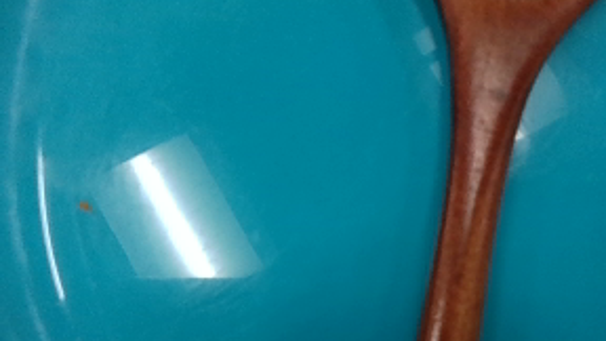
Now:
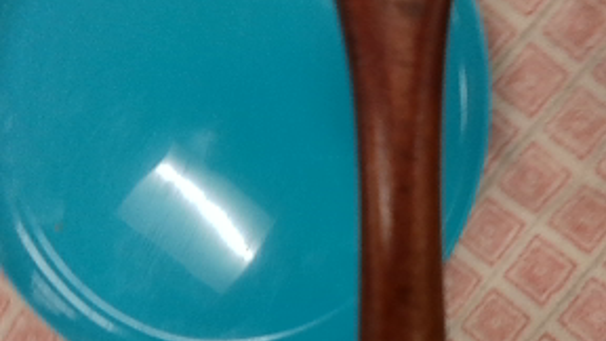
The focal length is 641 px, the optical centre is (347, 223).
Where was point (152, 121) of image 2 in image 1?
[377, 87]
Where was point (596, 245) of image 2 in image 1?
out of view
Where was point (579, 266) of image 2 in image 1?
out of view
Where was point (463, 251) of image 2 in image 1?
out of view
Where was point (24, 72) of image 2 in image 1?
out of view
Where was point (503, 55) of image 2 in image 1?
out of view
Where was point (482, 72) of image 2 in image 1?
out of view
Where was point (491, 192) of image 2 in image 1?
out of view
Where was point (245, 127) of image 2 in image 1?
[560, 178]
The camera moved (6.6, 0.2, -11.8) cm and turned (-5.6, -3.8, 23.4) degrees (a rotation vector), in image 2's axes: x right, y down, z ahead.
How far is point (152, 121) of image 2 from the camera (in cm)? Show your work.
In image 1: (377, 87)
Lens distortion: small
With the camera's turn undone = (377, 87) rotated by (5.6, 3.8, -23.4) degrees = (349, 12)
Shift in x = 349 - 152 = 197 px
Pixels from centre = 349 - 347 = 2 px
Depth = (focal length × move right - pixels from centre × move ahead) / shift = (641 × 6.6 - 2 × (-11.8)) / 197 = (4230.6 - (-23.6)) / 197 = 4254.2 / 197 = 21.6 cm
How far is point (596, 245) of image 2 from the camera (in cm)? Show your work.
In image 1: out of view, so can't triangulate
Estimated depth ≈ 20.8 cm
